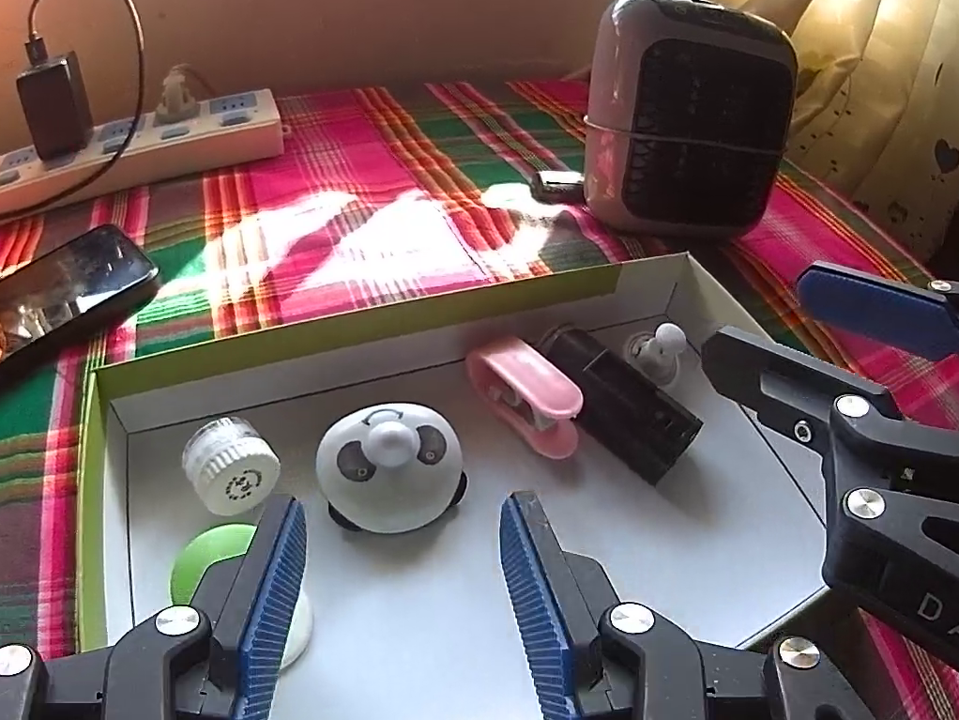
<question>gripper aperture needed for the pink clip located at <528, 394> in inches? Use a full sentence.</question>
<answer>To grasp the pink clip located at <528, 394>, the gripper must open about 1.0 inches.</answer>
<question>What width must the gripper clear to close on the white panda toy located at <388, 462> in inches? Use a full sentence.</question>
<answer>Width-wise, the white panda toy located at <388, 462> comes in at 1.8 inches.</answer>
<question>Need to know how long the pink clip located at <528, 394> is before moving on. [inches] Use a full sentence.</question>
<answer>From one end to the other, the pink clip located at <528, 394> is roughly 1.8 inches.</answer>
